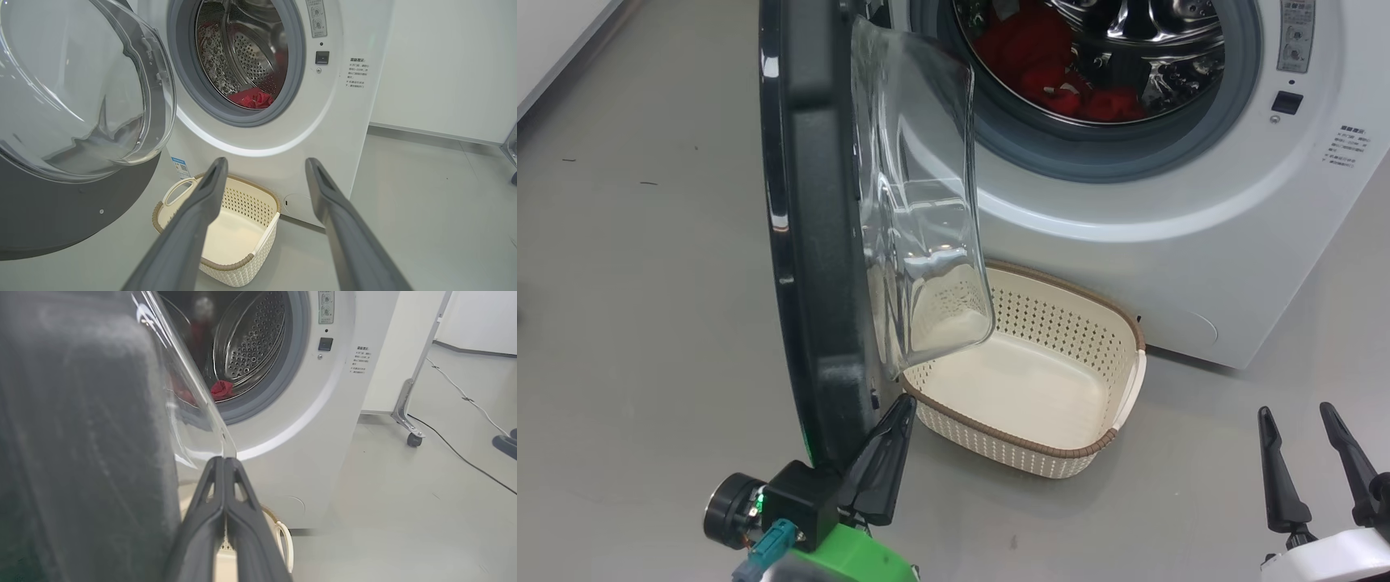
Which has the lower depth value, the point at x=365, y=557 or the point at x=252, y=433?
Comparing how far the point at x=365, y=557 and the point at x=252, y=433 are from the camera, the nearer is the point at x=252, y=433.

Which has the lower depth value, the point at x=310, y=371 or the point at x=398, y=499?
Comparing how far the point at x=310, y=371 and the point at x=398, y=499 are from the camera, the nearer is the point at x=310, y=371.

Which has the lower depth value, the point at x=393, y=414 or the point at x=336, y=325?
Comparing how far the point at x=393, y=414 and the point at x=336, y=325 are from the camera, the nearer is the point at x=336, y=325.

